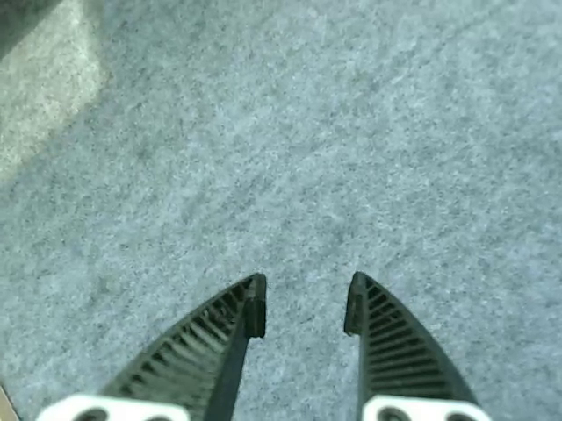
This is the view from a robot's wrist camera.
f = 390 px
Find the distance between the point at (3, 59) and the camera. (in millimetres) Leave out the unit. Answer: 260
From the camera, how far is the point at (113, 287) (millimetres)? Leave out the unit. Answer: 196
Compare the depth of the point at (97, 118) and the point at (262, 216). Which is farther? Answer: point at (97, 118)
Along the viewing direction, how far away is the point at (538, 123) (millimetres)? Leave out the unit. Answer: 156
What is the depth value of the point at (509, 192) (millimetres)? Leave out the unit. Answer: 154
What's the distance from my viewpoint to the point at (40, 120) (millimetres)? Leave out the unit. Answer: 237
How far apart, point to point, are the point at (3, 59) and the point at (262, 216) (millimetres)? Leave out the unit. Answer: 218
